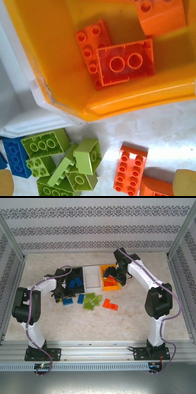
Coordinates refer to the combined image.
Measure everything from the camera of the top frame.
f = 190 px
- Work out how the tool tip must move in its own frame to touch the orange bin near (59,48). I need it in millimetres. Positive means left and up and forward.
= 28, 48, 99
